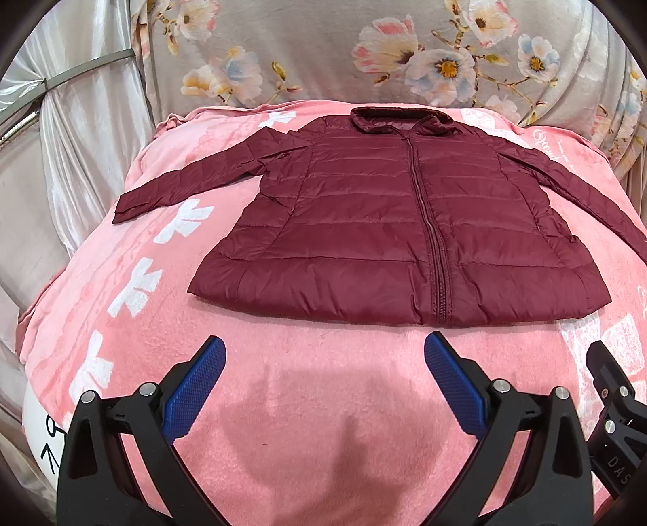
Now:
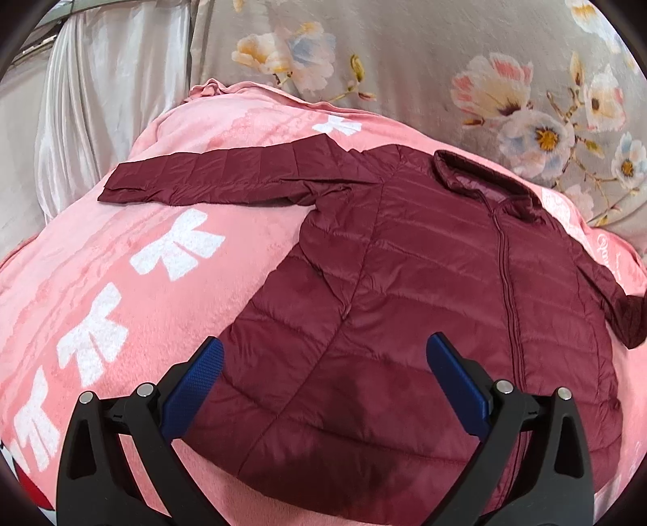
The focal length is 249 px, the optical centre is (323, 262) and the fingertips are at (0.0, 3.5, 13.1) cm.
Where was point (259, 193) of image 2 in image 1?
[230, 175]
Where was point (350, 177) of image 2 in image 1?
[289, 147]
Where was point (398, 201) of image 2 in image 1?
[324, 151]
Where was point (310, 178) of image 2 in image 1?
[261, 157]
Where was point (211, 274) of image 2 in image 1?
[210, 224]
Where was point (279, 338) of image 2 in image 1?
[253, 232]
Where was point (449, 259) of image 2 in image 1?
[361, 170]
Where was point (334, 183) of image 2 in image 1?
[278, 154]
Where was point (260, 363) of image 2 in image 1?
[244, 244]
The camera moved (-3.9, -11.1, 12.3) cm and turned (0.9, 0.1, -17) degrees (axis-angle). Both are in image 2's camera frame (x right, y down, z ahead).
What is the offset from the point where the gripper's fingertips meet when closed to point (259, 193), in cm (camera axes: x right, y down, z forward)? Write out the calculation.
Same point in image 1: (230, 175)
Lens distortion: too large to triangulate
Depth by eye: about 30.9 cm
Right of the camera: about -8.3 cm
Down from the camera: about -9.0 cm
From the fingertips = (right, down, depth) - fingertips = (-8.3, -9.0, 30.9) - (0.0, 3.5, 13.1) = (-8.3, -12.5, 17.8) cm
Would the fingertips close on that exact spot? no
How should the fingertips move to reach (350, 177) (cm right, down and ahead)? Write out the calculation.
Same point in image 1: (289, 147)
Lens distortion: too large to triangulate
Depth by eye: about 34.1 cm
Right of the camera: about 3.9 cm
Down from the camera: about -12.2 cm
From the fingertips = (right, down, depth) - fingertips = (3.9, -12.2, 34.1) - (0.0, 3.5, 13.1) = (3.9, -15.7, 21.0) cm
Would the fingertips close on that exact spot? no
